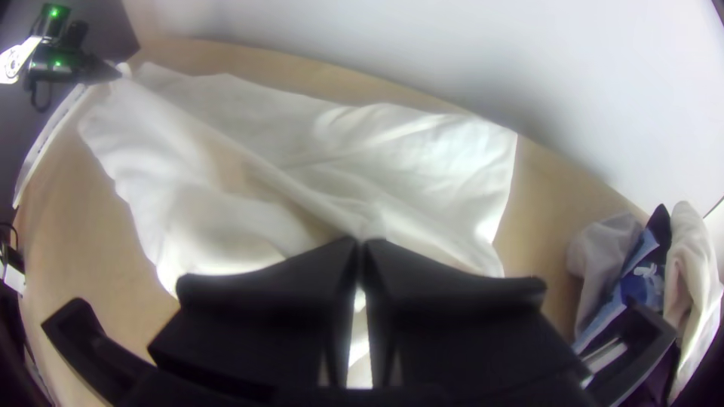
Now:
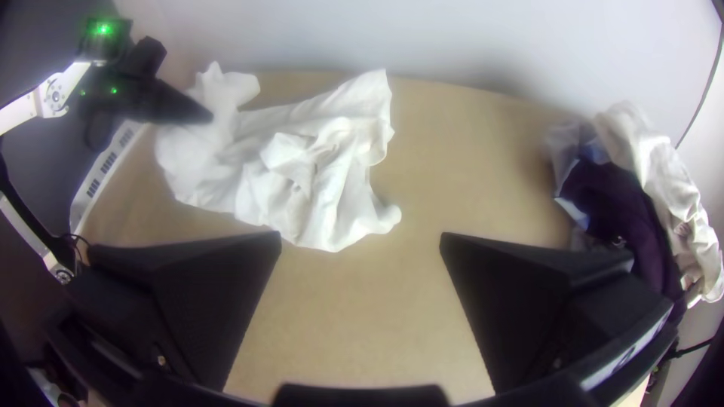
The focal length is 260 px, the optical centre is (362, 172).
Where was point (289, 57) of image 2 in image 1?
[254, 27]
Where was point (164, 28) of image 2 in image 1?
out of view
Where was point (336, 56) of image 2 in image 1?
[310, 33]
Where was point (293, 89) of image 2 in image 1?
[235, 71]
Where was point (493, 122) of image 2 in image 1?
[511, 188]
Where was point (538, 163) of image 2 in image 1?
[559, 273]
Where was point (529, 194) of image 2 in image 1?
hidden
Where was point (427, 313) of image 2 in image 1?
out of view
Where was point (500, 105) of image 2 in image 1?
[524, 158]
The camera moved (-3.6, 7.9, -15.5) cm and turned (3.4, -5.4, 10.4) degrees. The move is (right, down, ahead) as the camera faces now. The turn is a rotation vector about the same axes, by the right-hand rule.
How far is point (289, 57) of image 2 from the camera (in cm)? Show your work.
In image 1: (254, 27)
Lens distortion: too large to triangulate
Estimated depth ≈ 67.4 cm
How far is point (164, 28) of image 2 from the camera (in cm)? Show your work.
In image 1: out of view, so can't triangulate
Estimated depth ≈ 70.8 cm
